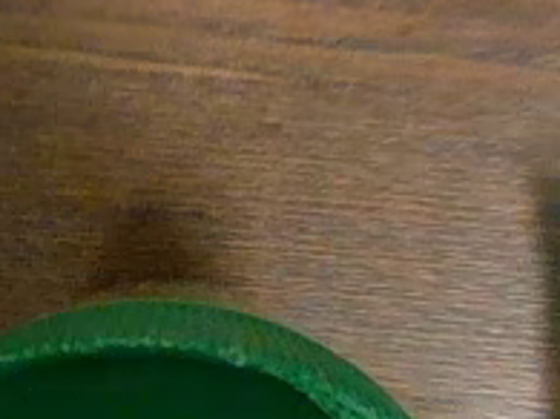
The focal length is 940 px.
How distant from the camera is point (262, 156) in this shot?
0.178 m

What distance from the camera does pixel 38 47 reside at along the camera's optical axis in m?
0.171

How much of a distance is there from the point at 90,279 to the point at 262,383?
4.22 inches

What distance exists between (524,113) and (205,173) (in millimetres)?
61

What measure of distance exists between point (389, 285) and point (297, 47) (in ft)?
0.158

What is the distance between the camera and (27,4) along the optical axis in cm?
17.0

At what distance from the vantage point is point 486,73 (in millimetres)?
184

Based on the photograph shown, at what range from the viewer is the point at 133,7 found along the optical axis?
173 mm

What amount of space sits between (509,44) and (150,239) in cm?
7.6

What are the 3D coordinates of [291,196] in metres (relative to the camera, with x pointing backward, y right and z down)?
(-0.180, 0.002, -0.002)

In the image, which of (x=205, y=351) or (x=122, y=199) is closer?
(x=205, y=351)

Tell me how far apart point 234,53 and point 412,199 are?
43 mm

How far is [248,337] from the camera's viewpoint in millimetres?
75

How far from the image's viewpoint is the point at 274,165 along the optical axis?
0.586ft

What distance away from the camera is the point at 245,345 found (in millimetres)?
72

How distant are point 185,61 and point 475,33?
54 mm

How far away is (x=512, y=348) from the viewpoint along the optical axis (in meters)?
0.188

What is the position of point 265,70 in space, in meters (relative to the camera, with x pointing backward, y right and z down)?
(-0.178, -0.003, -0.025)

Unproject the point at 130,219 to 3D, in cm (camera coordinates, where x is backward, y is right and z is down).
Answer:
(-17.5, -2.8, 0.2)

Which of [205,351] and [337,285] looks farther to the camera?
[337,285]
